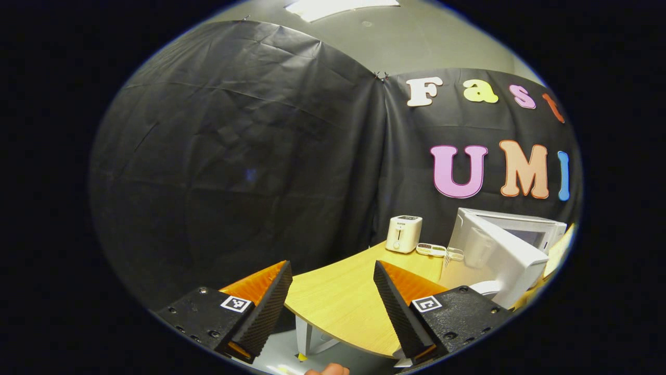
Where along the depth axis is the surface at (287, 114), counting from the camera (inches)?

21.7 inches

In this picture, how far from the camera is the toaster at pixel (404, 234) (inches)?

23.9 inches

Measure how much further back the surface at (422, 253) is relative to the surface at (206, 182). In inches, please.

7.7 inches

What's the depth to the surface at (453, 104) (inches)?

25.5 inches

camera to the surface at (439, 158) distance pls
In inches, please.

28.6 inches

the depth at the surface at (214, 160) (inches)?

16.0 inches

